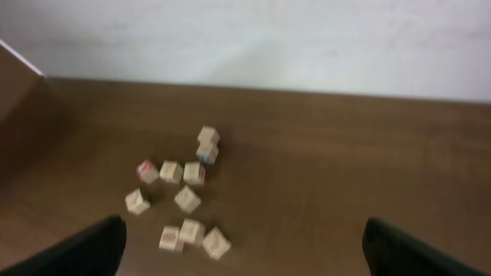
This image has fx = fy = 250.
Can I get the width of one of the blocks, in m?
0.043 meters
